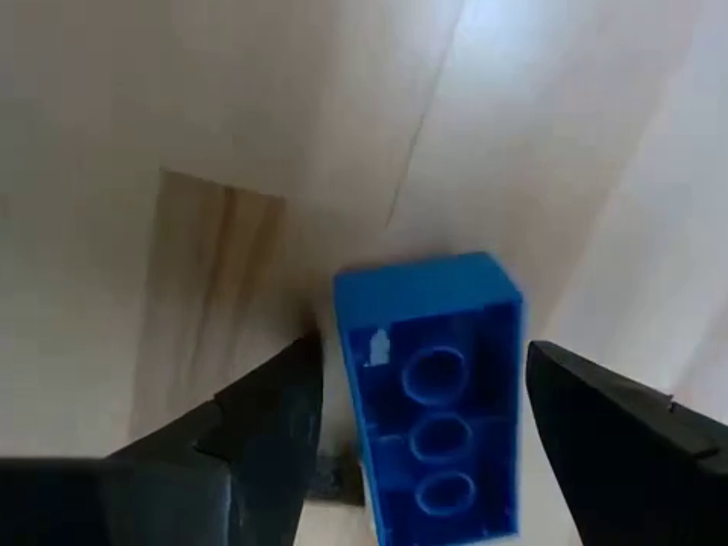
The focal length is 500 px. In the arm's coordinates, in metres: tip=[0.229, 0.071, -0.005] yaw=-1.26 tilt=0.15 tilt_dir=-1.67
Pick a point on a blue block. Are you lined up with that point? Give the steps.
Blue block: pixel (431, 395)
Spot straight below the gripper: (432, 360)
Offset right in the picture ~ -0.004 m
Offset up in the picture ~ 0.004 m
Picture right, in the arm's axes = (cos(yaw), sin(yaw)) = (cos(-1.26), sin(-1.26)) = (0.306, -0.952)
Picture up, in the arm's axes = (-sin(yaw), cos(yaw)) = (0.952, 0.306)
Move = offset right * picture right + offset up * picture up = -0.004 * (0.306, -0.952) + 0.004 * (0.952, 0.306) = (0.003, 0.005) m
Target = tip + move = (0.229, 0.071) + (0.003, 0.005) = (0.232, 0.076) m
Length of the move = sqrt(0.003**2 + 0.005**2) = 0.006 m
Lined up (within 0.02 m)? 0.006 < 0.02, so yes
